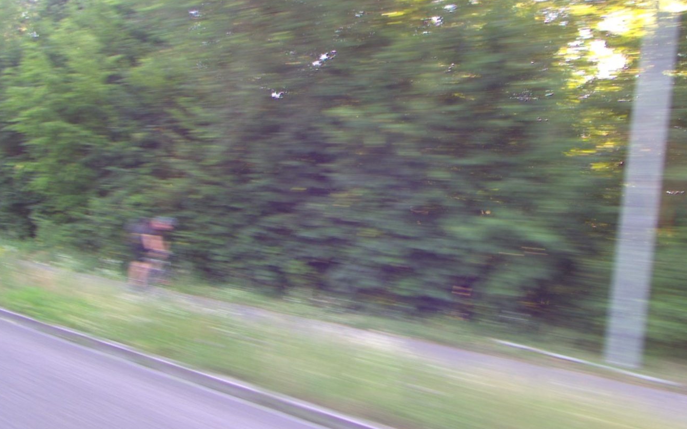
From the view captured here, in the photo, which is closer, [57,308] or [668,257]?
[57,308]

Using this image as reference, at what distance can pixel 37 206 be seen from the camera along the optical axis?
18.5 metres

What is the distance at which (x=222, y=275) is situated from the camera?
568 inches

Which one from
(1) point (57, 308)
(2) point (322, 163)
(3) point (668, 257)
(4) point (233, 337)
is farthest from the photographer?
(2) point (322, 163)

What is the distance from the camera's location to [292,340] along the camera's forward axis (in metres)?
5.93

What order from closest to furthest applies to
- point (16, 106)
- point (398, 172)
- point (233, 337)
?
point (233, 337), point (398, 172), point (16, 106)

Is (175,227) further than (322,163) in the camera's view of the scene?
Yes

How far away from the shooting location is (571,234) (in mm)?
10345

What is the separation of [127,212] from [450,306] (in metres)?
8.76

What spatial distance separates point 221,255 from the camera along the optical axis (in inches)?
522

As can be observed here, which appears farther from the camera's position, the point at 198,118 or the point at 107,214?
the point at 107,214

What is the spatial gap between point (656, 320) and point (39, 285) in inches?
434

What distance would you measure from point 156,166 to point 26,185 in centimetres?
622

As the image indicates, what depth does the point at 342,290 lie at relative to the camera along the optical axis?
11.6m

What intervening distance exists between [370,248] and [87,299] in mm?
5200

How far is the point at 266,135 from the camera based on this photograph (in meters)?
14.2

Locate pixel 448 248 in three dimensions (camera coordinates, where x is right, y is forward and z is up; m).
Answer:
(2.03, 9.97, -0.64)

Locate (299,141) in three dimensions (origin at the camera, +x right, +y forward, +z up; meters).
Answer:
(-1.08, 13.13, 1.72)

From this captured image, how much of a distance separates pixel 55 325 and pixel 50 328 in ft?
0.44

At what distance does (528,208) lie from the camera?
33.6 feet

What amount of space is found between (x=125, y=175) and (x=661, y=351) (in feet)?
48.9

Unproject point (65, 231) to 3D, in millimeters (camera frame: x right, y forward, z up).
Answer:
(-9990, 19025, -643)

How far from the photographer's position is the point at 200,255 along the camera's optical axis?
14239 millimetres
